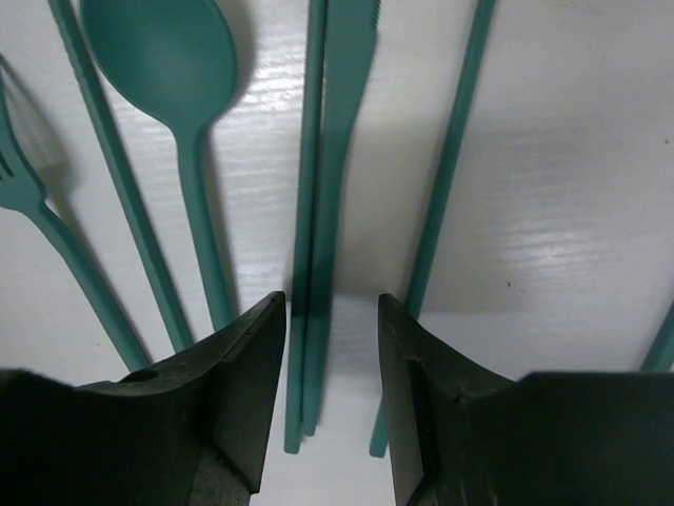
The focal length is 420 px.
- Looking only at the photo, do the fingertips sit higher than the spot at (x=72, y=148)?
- No.
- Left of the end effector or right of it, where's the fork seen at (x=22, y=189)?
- Left.
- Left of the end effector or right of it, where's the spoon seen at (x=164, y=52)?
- Left.
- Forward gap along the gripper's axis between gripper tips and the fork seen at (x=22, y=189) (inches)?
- Close to 0.8 in.
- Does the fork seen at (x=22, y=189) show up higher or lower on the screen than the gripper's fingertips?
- In the photo, the fork seen at (x=22, y=189) appears higher than the gripper's fingertips.
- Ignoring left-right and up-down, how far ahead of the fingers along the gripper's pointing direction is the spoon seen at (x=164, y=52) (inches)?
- 1.2 in forward.
